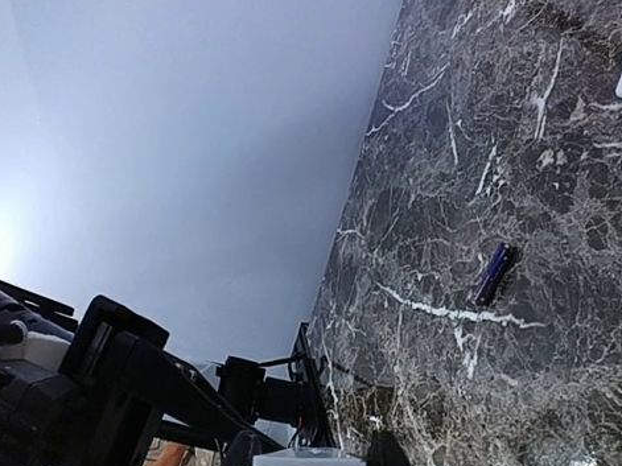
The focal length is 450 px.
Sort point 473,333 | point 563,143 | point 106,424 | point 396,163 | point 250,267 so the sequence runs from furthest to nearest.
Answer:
point 250,267 → point 396,163 → point 473,333 → point 563,143 → point 106,424

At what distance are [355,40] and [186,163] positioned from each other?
35.8 cm

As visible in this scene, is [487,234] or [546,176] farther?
[487,234]

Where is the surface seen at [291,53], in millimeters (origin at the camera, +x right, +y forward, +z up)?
(-34, 723, 303)

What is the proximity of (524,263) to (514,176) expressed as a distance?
64 millimetres

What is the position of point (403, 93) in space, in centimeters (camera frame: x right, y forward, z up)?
(12.1, 56.4, 18.2)

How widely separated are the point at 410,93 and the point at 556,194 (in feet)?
1.126

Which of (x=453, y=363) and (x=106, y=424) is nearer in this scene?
(x=106, y=424)

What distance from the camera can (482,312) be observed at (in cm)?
27.2

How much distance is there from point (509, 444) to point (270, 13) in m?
0.719

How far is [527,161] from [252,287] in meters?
0.604

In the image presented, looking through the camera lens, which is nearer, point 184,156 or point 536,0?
point 536,0

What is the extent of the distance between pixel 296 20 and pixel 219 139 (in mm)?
243

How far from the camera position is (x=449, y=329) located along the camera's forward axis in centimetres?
30.7

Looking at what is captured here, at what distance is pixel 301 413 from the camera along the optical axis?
0.592 m

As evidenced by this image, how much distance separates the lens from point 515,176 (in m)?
0.272

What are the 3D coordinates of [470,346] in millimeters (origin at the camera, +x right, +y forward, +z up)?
(103, 274, -74)

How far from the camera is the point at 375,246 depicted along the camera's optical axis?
52.4 cm

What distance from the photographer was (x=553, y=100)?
0.243 m

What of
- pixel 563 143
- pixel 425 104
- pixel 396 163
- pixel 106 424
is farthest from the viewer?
pixel 396 163

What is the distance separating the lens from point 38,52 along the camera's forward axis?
0.669m

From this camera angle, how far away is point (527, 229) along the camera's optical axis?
9.75 inches

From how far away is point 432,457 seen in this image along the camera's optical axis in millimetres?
275
